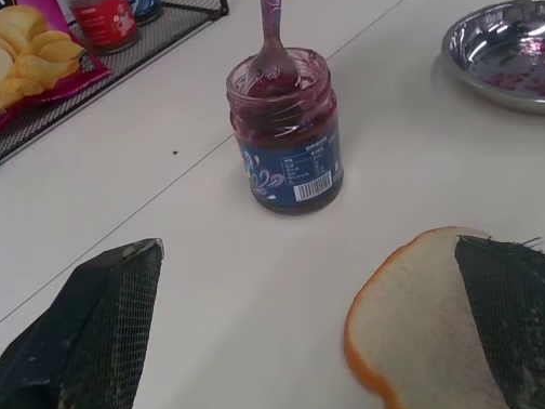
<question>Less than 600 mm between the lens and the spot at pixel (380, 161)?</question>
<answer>yes</answer>
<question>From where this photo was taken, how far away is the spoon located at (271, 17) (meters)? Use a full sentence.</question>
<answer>Looking through the camera, the spoon located at (271, 17) is about 0.197 m away.</answer>
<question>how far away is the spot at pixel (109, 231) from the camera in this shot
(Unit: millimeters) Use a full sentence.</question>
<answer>The spot at pixel (109, 231) lies at roughly 282 mm from the camera.</answer>
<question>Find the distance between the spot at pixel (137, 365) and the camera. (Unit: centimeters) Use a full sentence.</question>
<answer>The spot at pixel (137, 365) is at a depth of 8.3 cm.</answer>
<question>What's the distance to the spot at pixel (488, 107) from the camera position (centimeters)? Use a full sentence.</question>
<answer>Measured from the camera, the spot at pixel (488, 107) is 29.6 cm away.</answer>
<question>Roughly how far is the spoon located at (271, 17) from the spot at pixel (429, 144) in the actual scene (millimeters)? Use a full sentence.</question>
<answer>The actual distance between the spoon located at (271, 17) and the spot at pixel (429, 144) is close to 141 mm.</answer>
